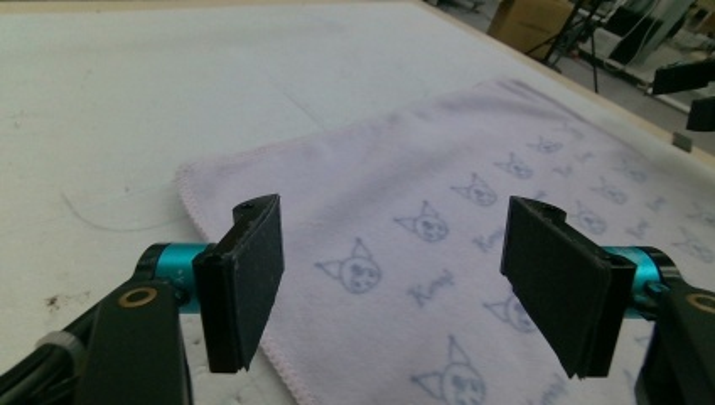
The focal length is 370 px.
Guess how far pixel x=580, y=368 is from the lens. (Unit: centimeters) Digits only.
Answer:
7.0
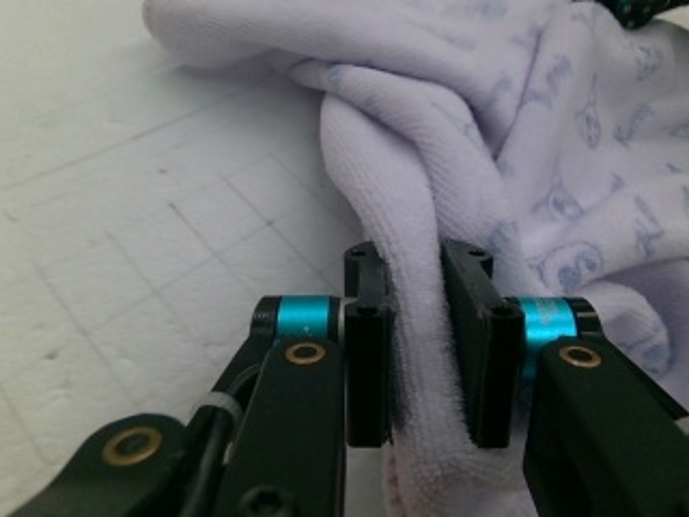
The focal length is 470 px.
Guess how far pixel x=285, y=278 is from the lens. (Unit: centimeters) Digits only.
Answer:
13.9
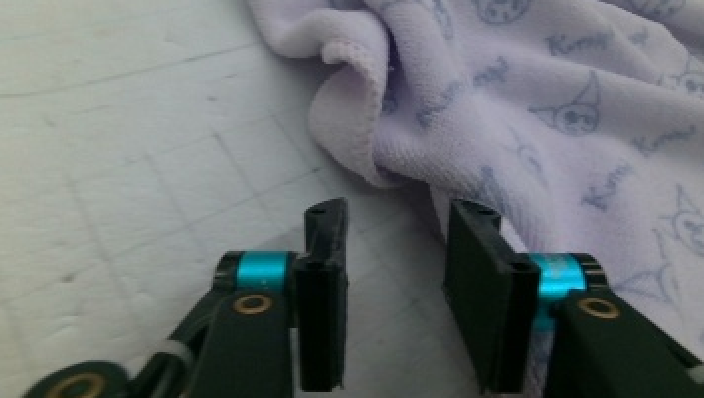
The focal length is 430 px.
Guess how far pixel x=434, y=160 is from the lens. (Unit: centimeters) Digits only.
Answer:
10.3
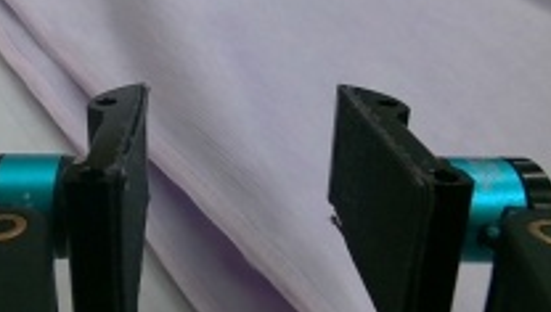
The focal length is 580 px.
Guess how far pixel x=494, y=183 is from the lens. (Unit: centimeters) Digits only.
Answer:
8.4
